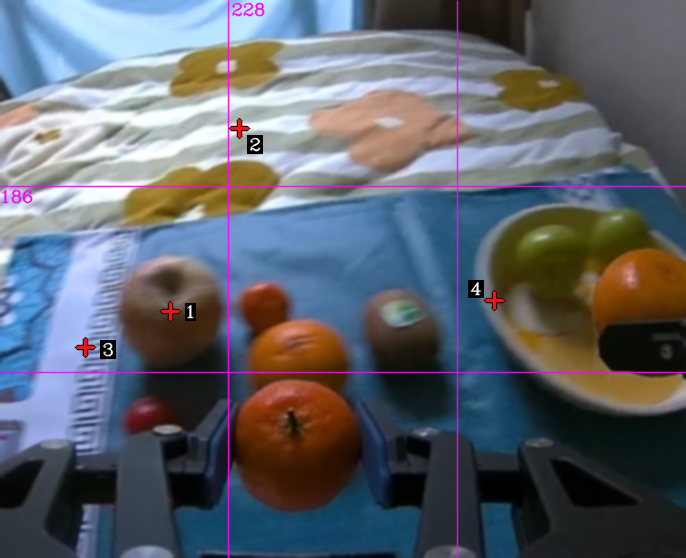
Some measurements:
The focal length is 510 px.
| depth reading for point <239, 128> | 92.3 cm |
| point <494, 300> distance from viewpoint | 33.0 cm |
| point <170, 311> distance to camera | 29.4 cm |
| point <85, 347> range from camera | 34.1 cm |
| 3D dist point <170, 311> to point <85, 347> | 10.3 cm |
